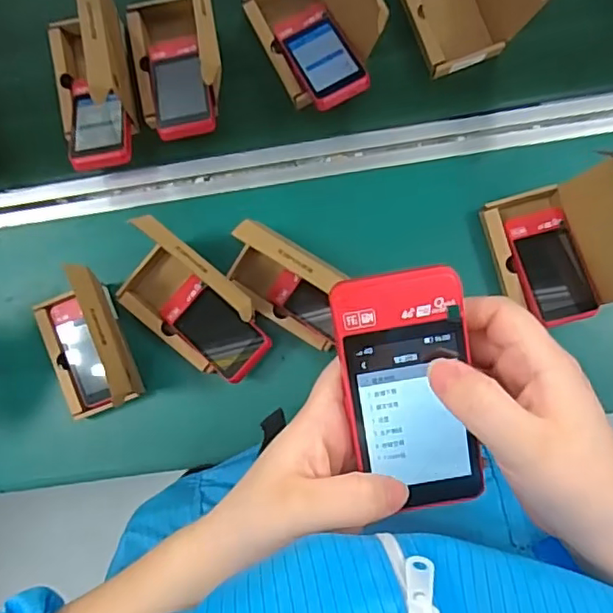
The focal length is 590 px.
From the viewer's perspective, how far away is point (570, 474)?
250mm

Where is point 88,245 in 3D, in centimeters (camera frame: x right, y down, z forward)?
(-25.3, -7.0, 67.8)

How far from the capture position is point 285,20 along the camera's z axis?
2.311 ft

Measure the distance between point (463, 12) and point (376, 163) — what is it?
21.7 centimetres

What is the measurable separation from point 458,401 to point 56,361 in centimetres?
50.8

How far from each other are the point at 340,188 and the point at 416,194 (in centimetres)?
8.8

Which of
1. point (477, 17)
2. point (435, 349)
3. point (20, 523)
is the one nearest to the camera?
point (435, 349)

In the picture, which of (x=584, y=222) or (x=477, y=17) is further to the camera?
(x=477, y=17)

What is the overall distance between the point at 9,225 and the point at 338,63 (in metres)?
0.423

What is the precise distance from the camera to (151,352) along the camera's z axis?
2.176 ft

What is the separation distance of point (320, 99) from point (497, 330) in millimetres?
449

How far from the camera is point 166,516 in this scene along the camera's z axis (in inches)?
16.72

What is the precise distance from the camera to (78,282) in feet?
1.787

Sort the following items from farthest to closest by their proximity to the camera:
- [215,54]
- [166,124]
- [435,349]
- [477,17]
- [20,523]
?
1. [20,523]
2. [477,17]
3. [166,124]
4. [215,54]
5. [435,349]

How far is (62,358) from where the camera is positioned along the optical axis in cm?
63.6

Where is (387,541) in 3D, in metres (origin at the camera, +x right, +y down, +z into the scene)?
(0.034, 0.098, 0.240)

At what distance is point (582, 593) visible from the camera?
23.7 centimetres

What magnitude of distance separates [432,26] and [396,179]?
0.183 m

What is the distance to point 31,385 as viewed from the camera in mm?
666

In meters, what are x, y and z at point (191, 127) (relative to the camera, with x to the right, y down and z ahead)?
(-0.130, -0.201, 0.664)

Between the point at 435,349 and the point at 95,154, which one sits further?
the point at 95,154

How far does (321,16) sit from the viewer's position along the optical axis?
70.1cm

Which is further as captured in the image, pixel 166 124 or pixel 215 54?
pixel 166 124
